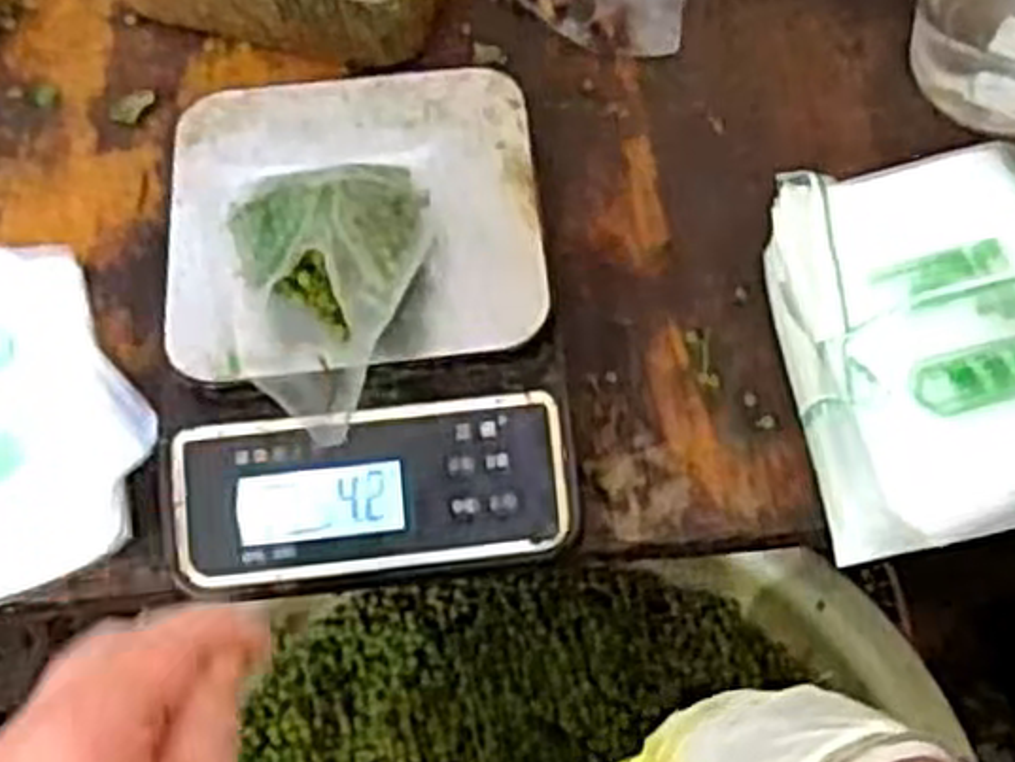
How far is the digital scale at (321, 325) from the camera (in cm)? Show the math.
Edge pixels: (374, 75), (374, 580)
Real size: about 20.3 cm
Size in pixels = 580 - 75 = 505 px
Focal length: about 1320 px
Distance from the camera = focal length * real size / size in pixels = 1320 * 20.3 / 505 = 53.1 cm
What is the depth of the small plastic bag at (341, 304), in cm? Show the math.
Edge pixels: (329, 167), (329, 446)
Real size: about 10.3 cm
Size in pixels = 446 - 167 = 279 px
Distance from the camera = focal length * real size / size in pixels = 1320 * 10.3 / 279 = 48.7 cm
